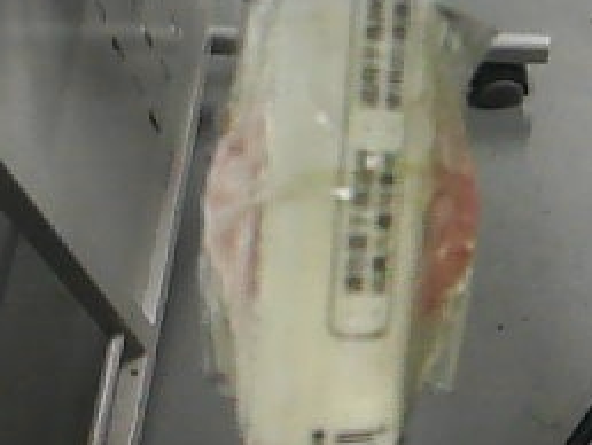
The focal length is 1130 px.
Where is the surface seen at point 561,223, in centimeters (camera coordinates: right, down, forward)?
(27.5, 0.1, 116.9)

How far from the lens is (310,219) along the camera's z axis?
0.328 feet

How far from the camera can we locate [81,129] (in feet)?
1.98

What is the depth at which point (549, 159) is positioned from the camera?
1202 mm

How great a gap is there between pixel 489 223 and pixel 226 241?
42.88 inches

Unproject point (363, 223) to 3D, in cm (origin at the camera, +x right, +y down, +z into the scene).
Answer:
(0.6, 0.0, 10.0)

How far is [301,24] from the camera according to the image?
99 mm

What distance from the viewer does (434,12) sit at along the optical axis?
10.1cm

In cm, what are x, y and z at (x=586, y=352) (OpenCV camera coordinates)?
(28.6, 12.8, 110.9)

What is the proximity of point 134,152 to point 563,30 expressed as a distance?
0.72 meters

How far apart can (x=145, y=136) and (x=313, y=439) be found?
629 mm

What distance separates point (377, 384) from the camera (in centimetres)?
10.3

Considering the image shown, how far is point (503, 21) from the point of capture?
127.9 centimetres

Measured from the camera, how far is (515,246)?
1.16 metres

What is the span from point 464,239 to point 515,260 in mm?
1060

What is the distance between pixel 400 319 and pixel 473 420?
1015mm

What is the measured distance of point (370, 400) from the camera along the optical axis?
0.337ft
